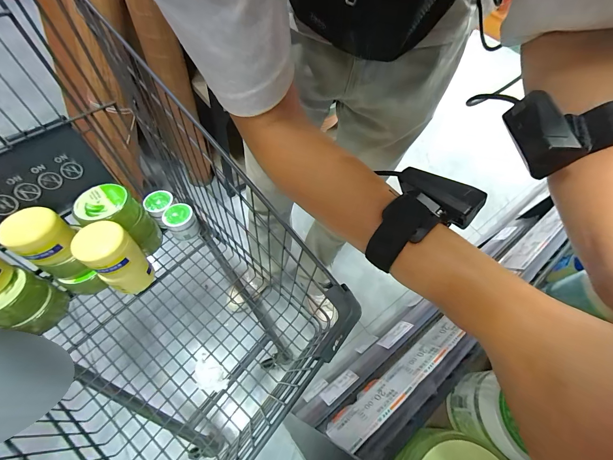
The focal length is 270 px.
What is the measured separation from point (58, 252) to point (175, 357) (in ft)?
0.91

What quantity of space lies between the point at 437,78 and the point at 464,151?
1010mm

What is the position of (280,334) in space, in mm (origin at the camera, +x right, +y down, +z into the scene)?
(-52, 206, 534)

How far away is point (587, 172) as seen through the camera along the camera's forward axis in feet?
0.67

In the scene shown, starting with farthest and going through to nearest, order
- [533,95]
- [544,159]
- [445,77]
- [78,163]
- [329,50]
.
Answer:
[78,163] → [445,77] → [329,50] → [533,95] → [544,159]

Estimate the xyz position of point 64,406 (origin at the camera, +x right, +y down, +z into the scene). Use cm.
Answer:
(-40.6, 29.6, 45.3)

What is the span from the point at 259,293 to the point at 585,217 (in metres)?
0.51

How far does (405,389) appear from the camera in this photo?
274 mm

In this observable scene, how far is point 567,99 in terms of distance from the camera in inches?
9.02

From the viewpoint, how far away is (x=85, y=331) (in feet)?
1.72

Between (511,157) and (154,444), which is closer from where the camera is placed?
(154,444)

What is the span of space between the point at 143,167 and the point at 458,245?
672mm

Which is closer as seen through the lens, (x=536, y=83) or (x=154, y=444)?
(x=536, y=83)

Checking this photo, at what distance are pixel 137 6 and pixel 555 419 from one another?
3.324ft

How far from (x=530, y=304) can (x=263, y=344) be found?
1.485 ft

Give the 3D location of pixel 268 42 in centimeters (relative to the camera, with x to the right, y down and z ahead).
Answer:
(-2.7, -13.5, 19.4)

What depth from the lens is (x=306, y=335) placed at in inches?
20.66

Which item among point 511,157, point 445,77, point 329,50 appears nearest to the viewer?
point 329,50

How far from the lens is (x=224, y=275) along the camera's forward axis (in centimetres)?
60.4

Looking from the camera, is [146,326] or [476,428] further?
[146,326]

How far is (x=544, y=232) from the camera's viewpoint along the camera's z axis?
42.2 centimetres

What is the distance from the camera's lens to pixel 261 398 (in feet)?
1.51

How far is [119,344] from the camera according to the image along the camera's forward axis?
512mm
